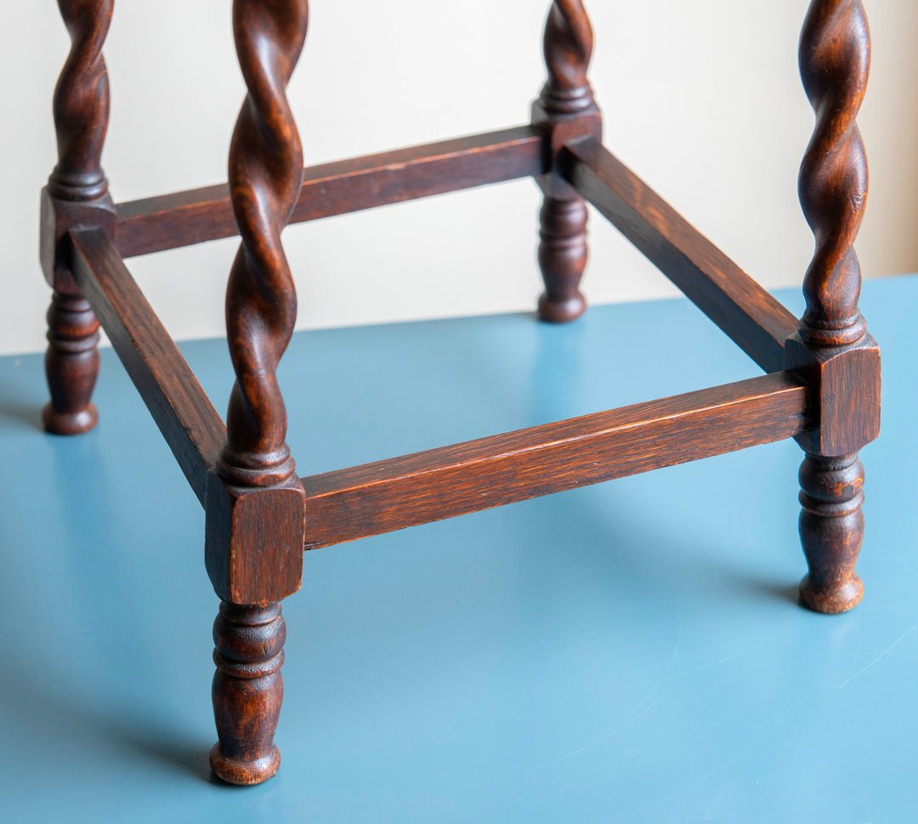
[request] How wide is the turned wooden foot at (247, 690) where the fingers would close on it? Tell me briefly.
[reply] Just about 3.0 centimeters.
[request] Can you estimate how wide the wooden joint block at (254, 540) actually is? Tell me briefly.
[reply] Roughly 4.0 centimeters.
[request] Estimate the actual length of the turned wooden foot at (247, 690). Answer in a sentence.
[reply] It comes to about 7.5 centimeters.
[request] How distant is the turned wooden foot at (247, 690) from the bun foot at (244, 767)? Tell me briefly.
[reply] Estimated: 4.1 centimeters.
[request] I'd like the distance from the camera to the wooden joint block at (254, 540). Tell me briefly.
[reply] Roughly 86.6 centimeters from the viewpoint.
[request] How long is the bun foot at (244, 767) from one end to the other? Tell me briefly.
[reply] 3.0 centimeters end to end.
